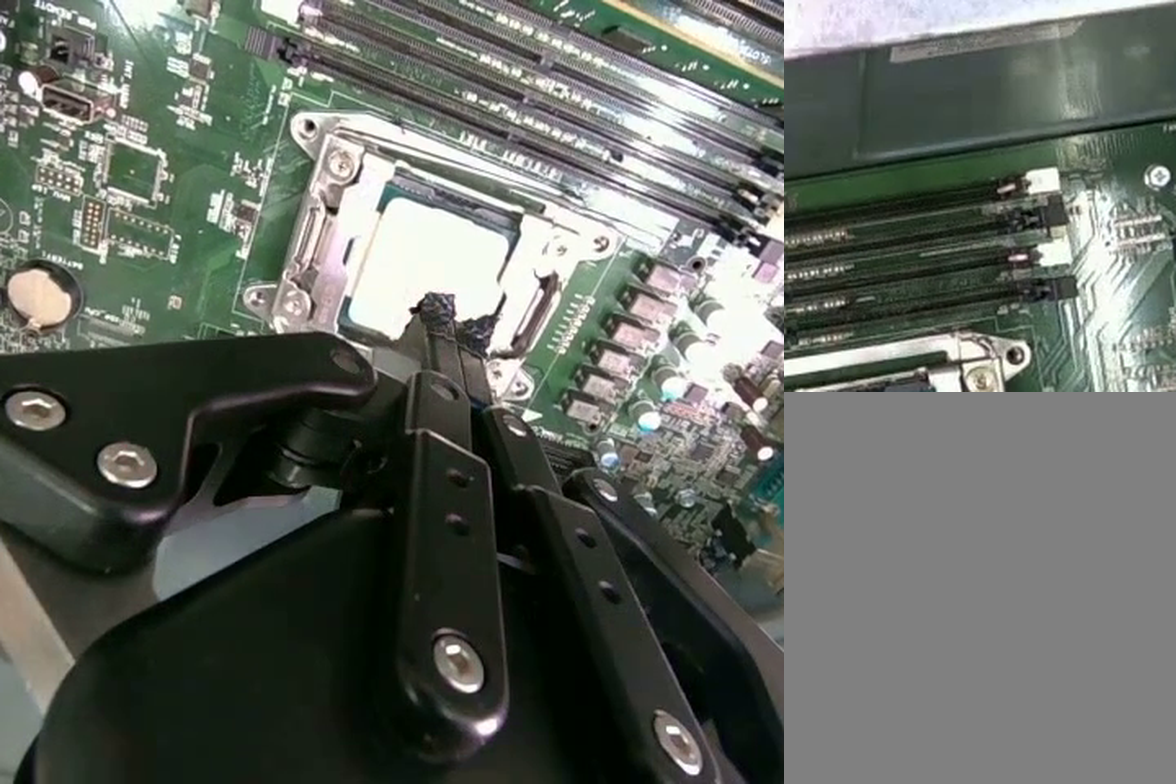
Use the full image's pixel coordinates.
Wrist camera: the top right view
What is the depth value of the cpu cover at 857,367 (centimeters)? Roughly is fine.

21 cm

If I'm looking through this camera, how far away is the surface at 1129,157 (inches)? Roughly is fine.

9 in

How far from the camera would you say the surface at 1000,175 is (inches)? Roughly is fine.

9 in

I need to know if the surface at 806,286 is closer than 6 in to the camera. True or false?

False

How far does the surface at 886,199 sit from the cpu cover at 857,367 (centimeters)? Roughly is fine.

5 cm

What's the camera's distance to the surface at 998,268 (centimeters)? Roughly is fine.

22 cm

